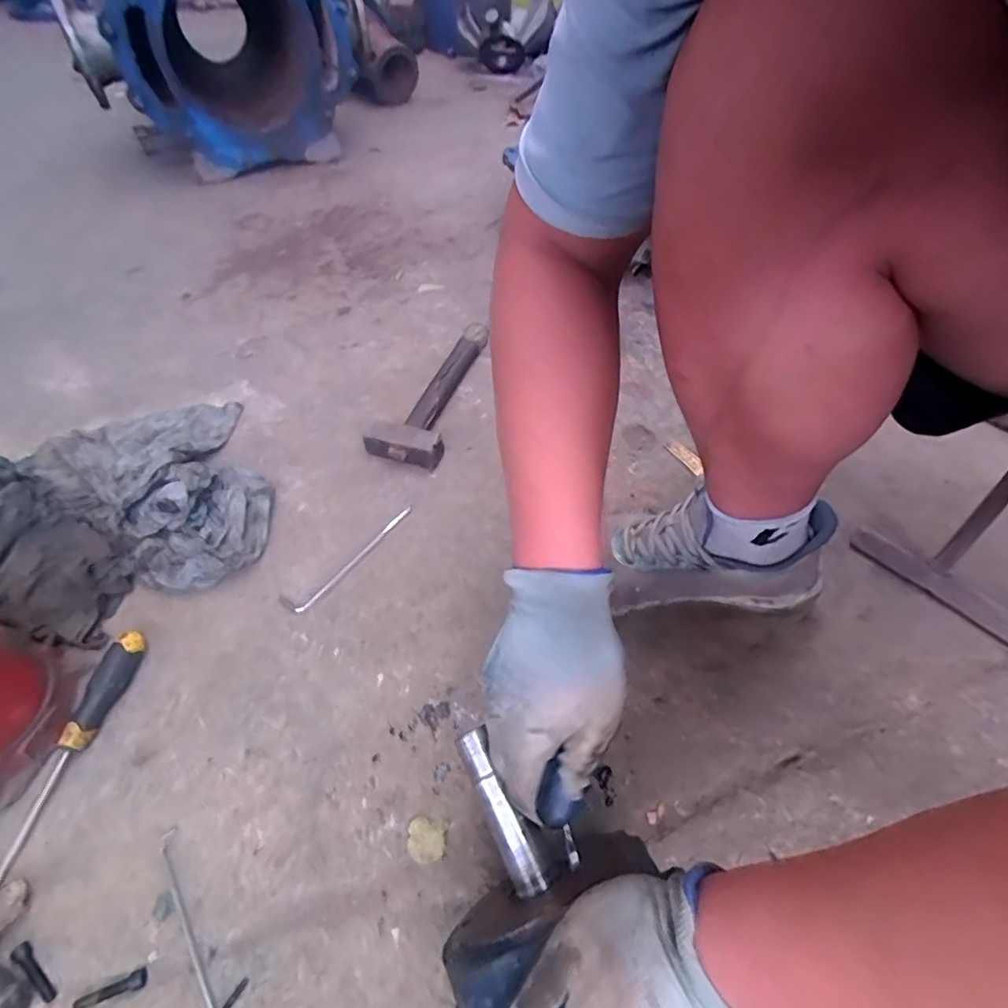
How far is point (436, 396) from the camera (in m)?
0.834
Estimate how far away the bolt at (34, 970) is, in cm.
41.9
